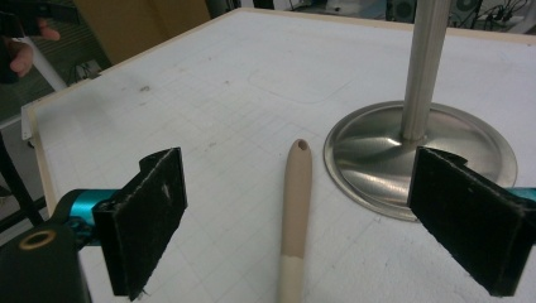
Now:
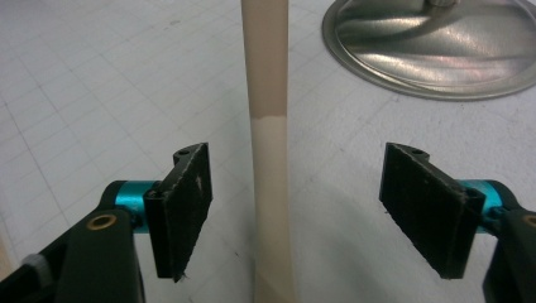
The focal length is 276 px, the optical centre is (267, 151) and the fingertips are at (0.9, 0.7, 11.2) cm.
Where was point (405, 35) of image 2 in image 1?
[386, 155]
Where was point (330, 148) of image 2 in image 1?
[324, 264]
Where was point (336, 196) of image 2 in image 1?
out of view
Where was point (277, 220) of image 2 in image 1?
out of view
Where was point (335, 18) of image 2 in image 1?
[334, 141]
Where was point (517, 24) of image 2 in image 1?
[477, 145]
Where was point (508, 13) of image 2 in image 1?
[470, 136]
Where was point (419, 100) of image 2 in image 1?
[396, 221]
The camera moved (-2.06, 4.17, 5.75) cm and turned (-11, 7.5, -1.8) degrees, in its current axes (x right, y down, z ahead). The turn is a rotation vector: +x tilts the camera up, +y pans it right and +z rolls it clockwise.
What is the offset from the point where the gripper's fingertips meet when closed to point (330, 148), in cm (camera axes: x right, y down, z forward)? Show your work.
In image 1: (324, 264)
Lens distortion: small
Without the rotation = (324, 264) rotated by (11, -7.5, 1.8) degrees = (282, 206)
Shift in y = 206 − 148 = 58 px
Pixels from centre = 206 − 151 = 55 px
Depth = (focal length × move down − pixels from centre × move ahead) / shift = (276 × 4.17 − 55 × 5.75) / 58 = (1150.92 − 316.25) / 58 = 834.67 / 58 = 14.4 cm
Right of the camera = (x − centre x) × depth / focal length = (330 − 267) × 14.4 / 276 = 3.3 cm
Down from the camera = (y − centre y) × depth / focal length = (148 − 151) × 14.4 / 276 = -0.2 cm
From the fingertips = (right, down, depth) − fingertips = (3.3, -0.2, 14.4) − (0.9, 0.7, 11.2) = (2.4, -0.9, 3.2) cm
Between the fingers? no
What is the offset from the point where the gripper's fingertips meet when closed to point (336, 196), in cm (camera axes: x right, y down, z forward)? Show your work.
In image 1: out of view, so can't triangulate
Depth by eye ≈ 12.4 cm
Right of the camera = (x − centre x) × depth / focal length = (336 − 267) × 12.4 / 276 = 3.1 cm
Down from the camera = (y − centre y) × depth / focal length = (196 − 151) × 12.4 / 276 = 2.0 cm
From the fingertips = (right, down, depth) − fingertips = (3.1, 2.0, 12.4) − (0.9, 0.7, 11.2) = (2.2, 1.3, 1.2) cm
Between the fingers? maybe
